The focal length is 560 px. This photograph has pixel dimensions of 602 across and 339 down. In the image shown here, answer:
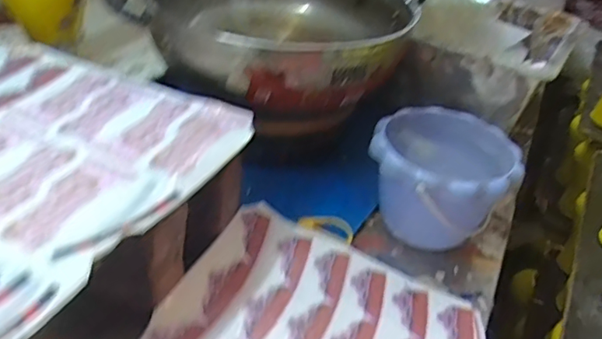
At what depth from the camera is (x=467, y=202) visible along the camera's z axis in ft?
1.83

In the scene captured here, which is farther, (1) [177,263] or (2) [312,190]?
(2) [312,190]

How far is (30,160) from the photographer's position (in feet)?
1.55

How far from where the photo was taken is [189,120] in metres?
0.53

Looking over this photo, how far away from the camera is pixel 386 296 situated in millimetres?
571

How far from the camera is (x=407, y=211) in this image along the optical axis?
597mm

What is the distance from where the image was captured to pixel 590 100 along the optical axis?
1.52m

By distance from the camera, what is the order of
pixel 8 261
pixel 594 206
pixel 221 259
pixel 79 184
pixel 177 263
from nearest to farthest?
pixel 8 261 < pixel 79 184 < pixel 177 263 < pixel 221 259 < pixel 594 206

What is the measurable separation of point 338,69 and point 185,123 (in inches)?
6.76

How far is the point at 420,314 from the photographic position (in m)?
0.56

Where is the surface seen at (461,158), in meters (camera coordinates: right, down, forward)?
(0.194, -0.014, 0.674)

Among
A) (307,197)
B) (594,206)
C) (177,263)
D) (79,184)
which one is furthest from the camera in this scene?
(594,206)

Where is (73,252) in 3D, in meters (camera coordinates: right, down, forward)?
(-0.160, 0.058, 0.388)

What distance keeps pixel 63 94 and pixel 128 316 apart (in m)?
0.23

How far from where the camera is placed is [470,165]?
66.4 cm

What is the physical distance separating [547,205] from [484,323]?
825 mm

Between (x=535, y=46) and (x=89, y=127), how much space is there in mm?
886

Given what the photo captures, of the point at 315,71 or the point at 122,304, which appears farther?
the point at 315,71

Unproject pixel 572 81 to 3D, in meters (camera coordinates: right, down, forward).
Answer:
(1.005, -0.327, 2.068)

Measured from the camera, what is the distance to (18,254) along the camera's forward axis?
0.38 m

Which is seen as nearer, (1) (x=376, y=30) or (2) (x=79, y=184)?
(2) (x=79, y=184)

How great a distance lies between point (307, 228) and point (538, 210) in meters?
0.84

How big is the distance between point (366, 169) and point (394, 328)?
255 mm
